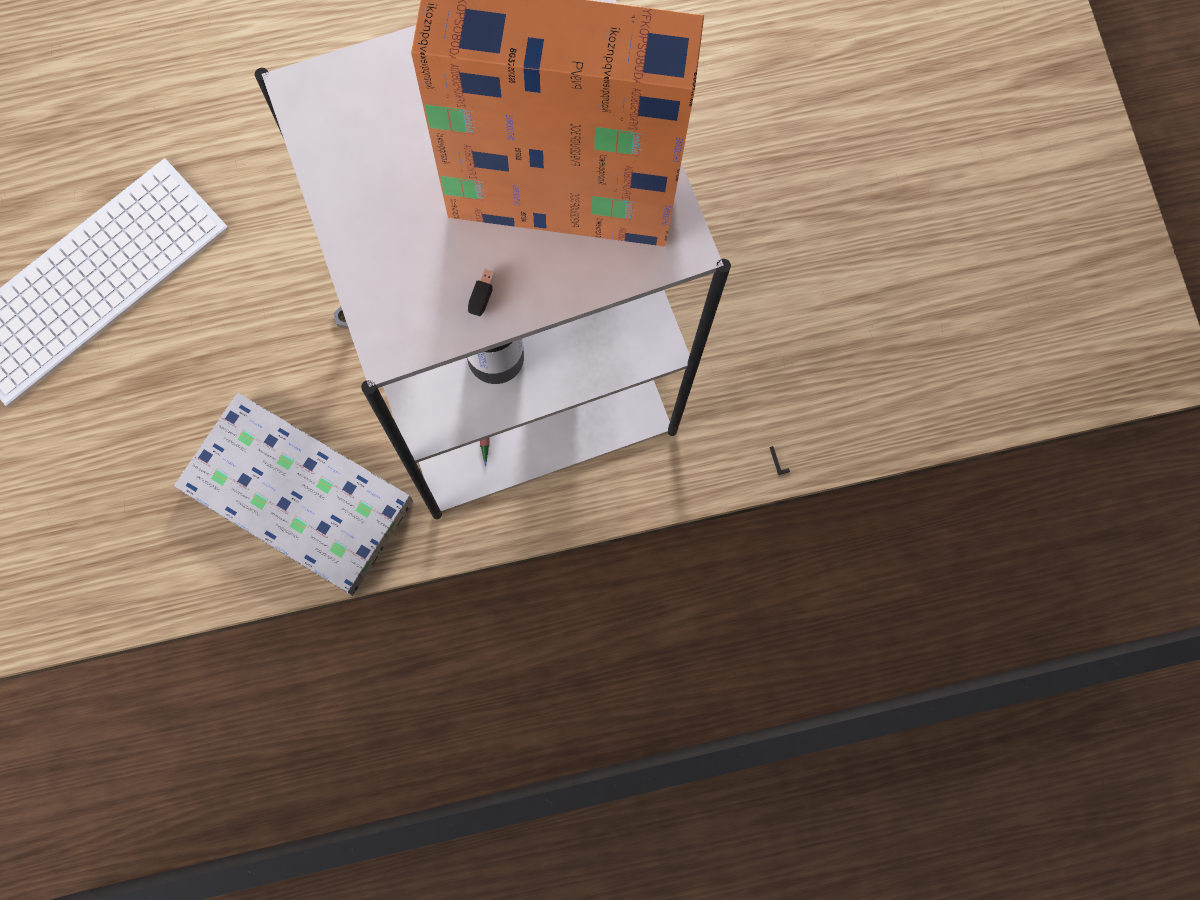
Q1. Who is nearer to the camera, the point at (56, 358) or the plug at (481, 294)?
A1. The plug at (481, 294).

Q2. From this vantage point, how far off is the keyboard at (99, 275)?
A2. 1.77 m.

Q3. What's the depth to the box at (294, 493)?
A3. 1.69 m.

